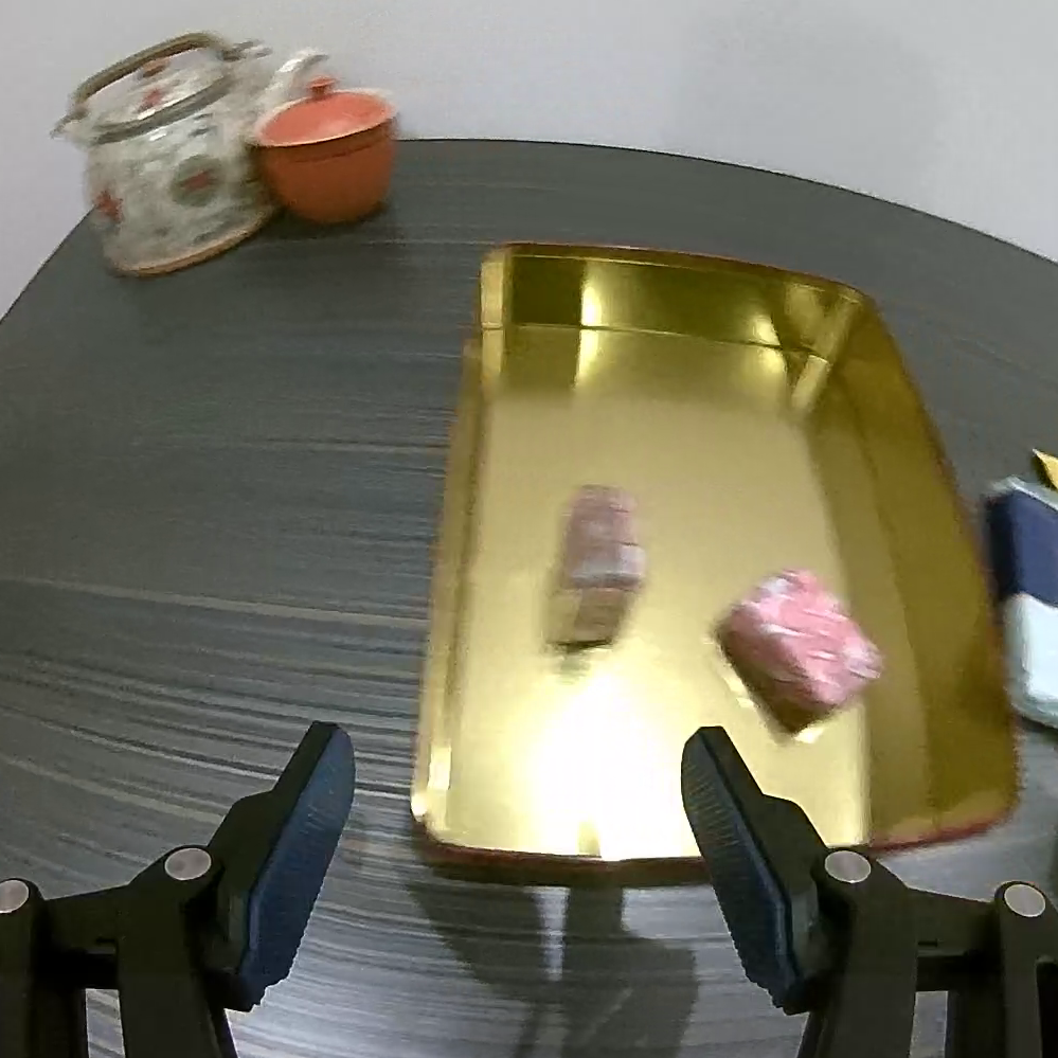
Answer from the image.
is the brown-pink wrapped snack thinner than 2.2 inches across
Yes.
Compare the depth of the floral teapot and the brown-pink wrapped snack. Which is farther?
The floral teapot.
i need the depth for the gold-lined toffee tin
I need it in inches.
8.6 inches.
Tell me the distance between the camera and the orange lidded cup. I need it in inches.
11.3 inches.
